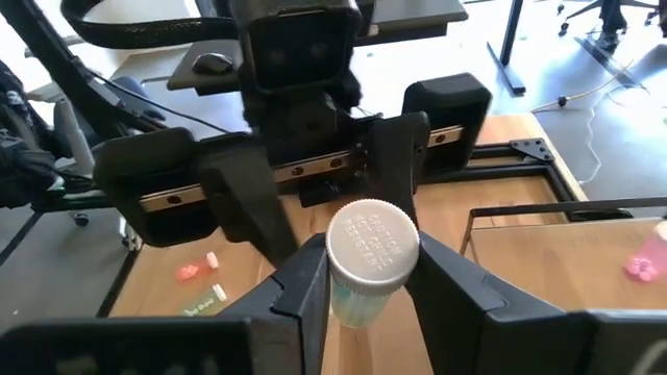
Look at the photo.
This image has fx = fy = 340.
Input: Swiping on a touchscreen showing this image from the white cap seen at (x=371, y=232) straight over to the pink bottle seen at (x=647, y=265), would the swipe go left or right?
Output: right
Input: If tape were laid horizontally from the left edge of the picture, which would it reach only using more tape, the white cap seen at (x=371, y=232) or the pink bottle seen at (x=647, y=265)?
Output: the pink bottle
